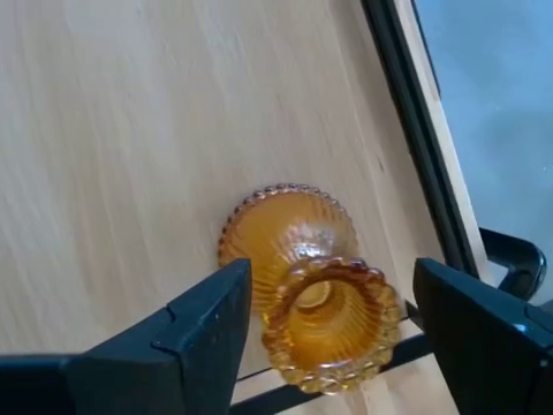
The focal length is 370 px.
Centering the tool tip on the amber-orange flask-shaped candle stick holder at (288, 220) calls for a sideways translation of 0.017 m to the left.
